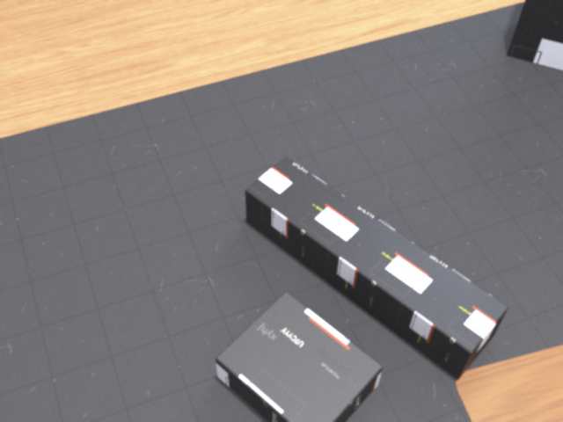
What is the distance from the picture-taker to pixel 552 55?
0.684 meters

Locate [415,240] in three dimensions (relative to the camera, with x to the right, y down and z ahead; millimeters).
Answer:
(107, 23, 565)

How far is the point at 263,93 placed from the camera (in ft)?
2.188

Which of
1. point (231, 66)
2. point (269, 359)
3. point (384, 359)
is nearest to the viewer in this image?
point (269, 359)

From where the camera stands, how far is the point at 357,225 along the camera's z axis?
1.707ft

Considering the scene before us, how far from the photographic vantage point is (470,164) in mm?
615

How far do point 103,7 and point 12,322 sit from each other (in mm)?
1523

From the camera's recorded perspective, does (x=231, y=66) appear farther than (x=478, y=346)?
Yes

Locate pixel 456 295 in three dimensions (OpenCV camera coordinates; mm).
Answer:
(119, 58, 485)

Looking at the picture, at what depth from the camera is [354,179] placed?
603 mm

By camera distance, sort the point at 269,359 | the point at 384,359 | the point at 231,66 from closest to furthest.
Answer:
the point at 269,359
the point at 384,359
the point at 231,66

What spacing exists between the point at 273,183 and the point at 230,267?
0.073 metres

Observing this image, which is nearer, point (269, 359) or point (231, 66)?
point (269, 359)

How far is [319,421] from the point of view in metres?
0.442

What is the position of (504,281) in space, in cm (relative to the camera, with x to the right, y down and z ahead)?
(17.0, 5.4, 54.2)

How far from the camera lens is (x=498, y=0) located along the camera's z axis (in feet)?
6.299

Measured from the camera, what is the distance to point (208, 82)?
5.597ft

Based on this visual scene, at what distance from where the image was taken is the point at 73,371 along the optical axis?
1.617ft

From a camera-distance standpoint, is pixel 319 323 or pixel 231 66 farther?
pixel 231 66

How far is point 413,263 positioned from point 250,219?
0.450 feet

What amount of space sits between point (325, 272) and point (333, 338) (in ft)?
0.218

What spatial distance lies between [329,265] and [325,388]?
0.098 meters

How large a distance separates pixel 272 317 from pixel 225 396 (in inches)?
2.44
